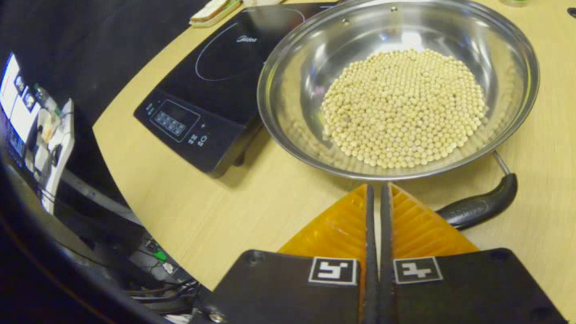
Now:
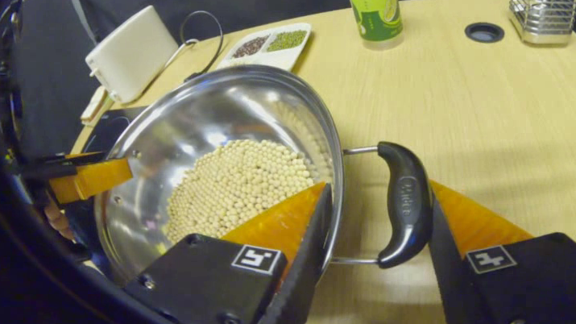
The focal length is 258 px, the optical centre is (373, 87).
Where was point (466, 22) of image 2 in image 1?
[568, 6]
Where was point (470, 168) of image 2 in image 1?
[572, 78]
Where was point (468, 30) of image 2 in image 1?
[569, 10]
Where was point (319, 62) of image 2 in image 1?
hidden
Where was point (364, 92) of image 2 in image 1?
hidden
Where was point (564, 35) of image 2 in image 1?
out of view
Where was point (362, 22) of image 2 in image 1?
out of view
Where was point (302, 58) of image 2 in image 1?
out of view
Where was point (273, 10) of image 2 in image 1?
out of view
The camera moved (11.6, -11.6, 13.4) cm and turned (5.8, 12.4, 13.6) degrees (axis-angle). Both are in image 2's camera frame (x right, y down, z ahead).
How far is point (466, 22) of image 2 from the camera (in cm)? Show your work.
Match in image 1: (568, 6)
Lens distortion: too large to triangulate
Estimated depth ≈ 37.0 cm
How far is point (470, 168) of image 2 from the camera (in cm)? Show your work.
Match in image 1: (572, 78)
Lens distortion: too large to triangulate
Estimated depth ≈ 19.4 cm
